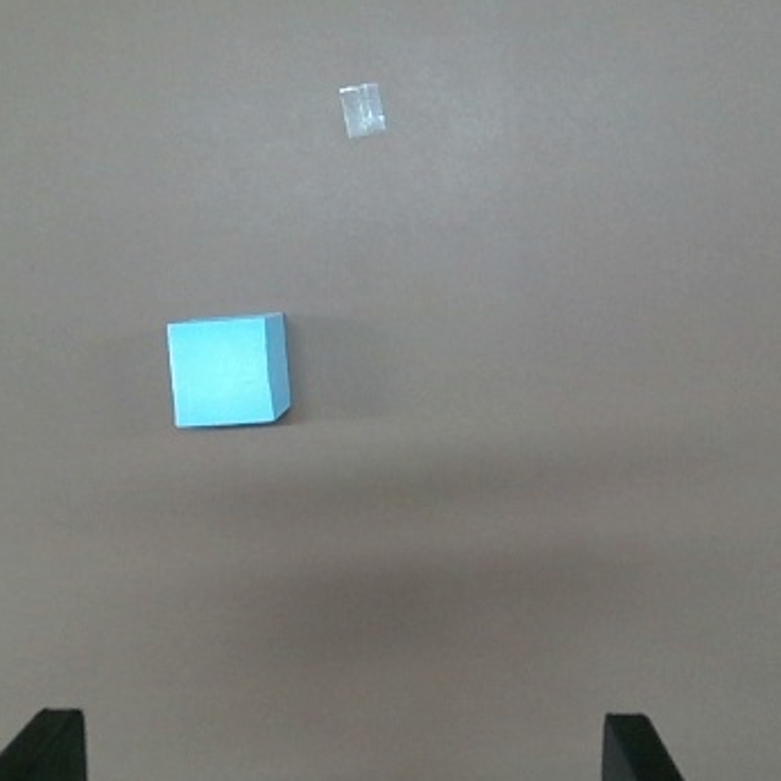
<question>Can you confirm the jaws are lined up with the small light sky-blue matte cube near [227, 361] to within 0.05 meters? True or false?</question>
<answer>false</answer>
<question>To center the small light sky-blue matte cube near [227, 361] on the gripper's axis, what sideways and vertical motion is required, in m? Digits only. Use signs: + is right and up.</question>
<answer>[-0.091, 0.054]</answer>
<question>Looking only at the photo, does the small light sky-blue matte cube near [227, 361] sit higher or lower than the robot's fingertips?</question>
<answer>higher</answer>
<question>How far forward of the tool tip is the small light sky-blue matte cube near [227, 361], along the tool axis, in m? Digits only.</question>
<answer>0.343</answer>
